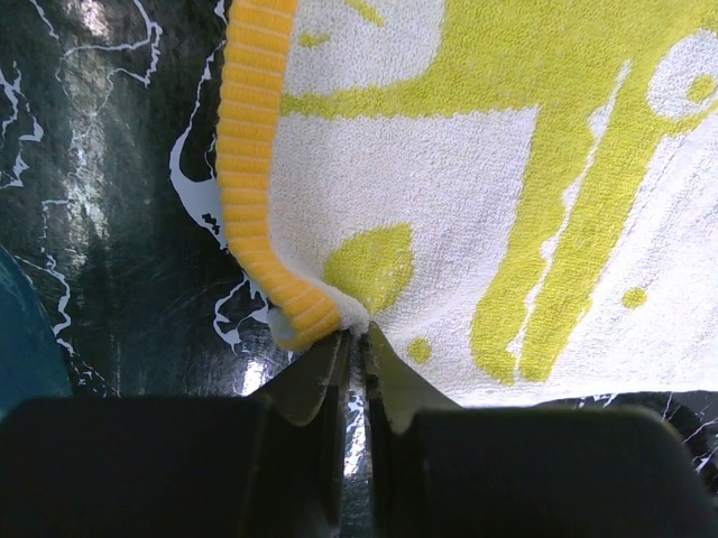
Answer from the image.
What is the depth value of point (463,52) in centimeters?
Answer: 12.3 centimetres.
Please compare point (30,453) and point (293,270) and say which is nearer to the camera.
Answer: Point (30,453).
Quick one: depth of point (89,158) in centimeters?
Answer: 10.5 centimetres.
